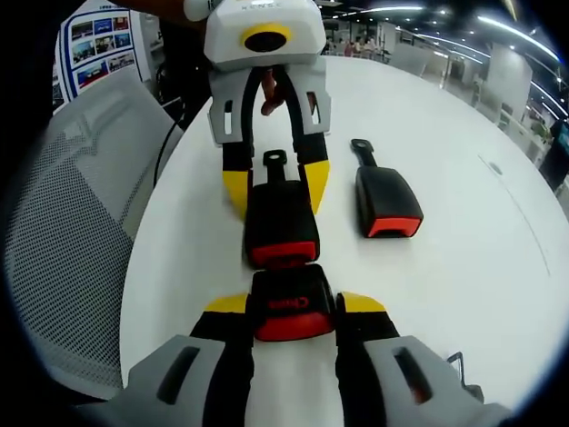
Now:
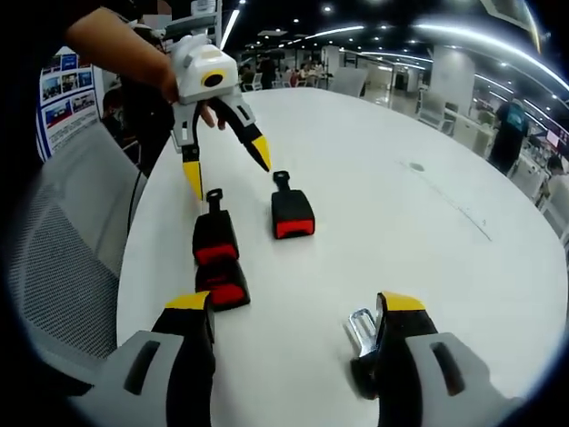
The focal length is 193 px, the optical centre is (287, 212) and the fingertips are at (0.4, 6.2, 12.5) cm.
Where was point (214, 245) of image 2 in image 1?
[284, 242]
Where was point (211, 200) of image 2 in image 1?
[270, 163]
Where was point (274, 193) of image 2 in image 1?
[361, 170]
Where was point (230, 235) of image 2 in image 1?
[309, 228]
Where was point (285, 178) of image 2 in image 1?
[368, 149]
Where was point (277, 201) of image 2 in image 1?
[370, 184]
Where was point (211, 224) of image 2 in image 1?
[277, 210]
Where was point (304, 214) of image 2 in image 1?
[410, 211]
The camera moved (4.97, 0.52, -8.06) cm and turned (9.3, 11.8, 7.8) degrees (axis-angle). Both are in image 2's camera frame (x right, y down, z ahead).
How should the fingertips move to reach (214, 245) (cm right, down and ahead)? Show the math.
Match in image 1: (284, 242)
Lens distortion: small
Without the rotation = (284, 242) rotated by (-9.3, -11.8, -7.8) degrees = (249, 279)
Parallax in x = 249 - 214 = 35 px
Pixels from centre = 249 - 287 = -38 px
Depth = (focal length * move right - pixels from centre * move ahead) / parallax = (193 * 4.97 - (-38) * (-8.06)) / 35 = (959.21 - 306.28) / 35 = 652.93 / 35 = 18.7 cm
Right of the camera ~ -7.5 cm
Down from the camera ~ 3.4 cm
From the fingertips = (right, down, depth) - fingertips = (-7.5, 3.4, 18.7) - (0.4, 6.2, 12.5) = (-7.9, -2.8, 6.2) cm
Between the fingers? no
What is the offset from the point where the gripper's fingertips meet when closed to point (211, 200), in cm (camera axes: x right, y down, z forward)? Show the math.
Match in image 1: (270, 163)
Lens distortion: too large to triangulate
Estimated depth ~ 29.2 cm
Right of the camera ~ -12.2 cm
Down from the camera ~ -2.0 cm
From the fingertips = (right, down, depth) - fingertips = (-12.2, -2.0, 29.2) - (0.4, 6.2, 12.5) = (-12.6, -8.2, 16.7) cm
Between the fingers? no
